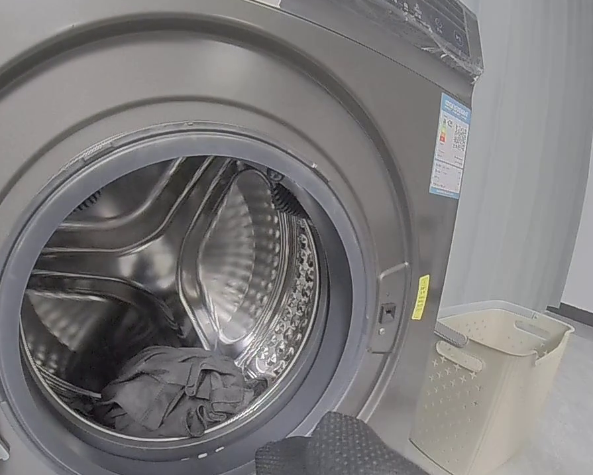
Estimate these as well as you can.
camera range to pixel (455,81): 35.7 centimetres.
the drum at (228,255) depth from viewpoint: 58.7 centimetres.
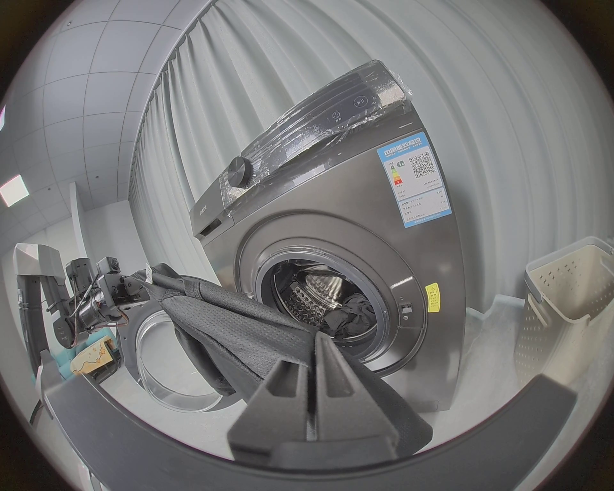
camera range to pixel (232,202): 32.5 centimetres.
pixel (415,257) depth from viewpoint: 21.6 centimetres.
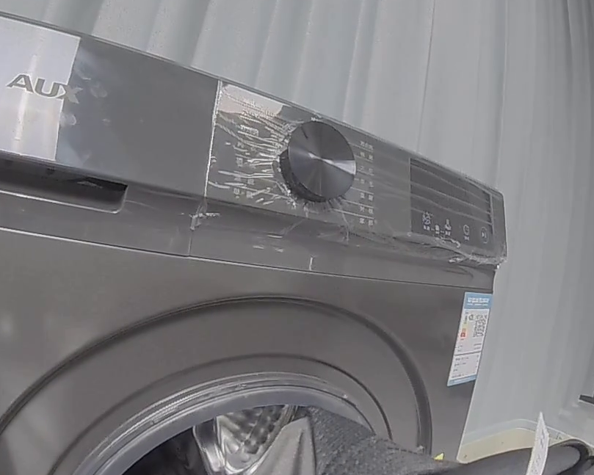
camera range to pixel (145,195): 22.6 centimetres.
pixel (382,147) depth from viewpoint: 33.5 centimetres.
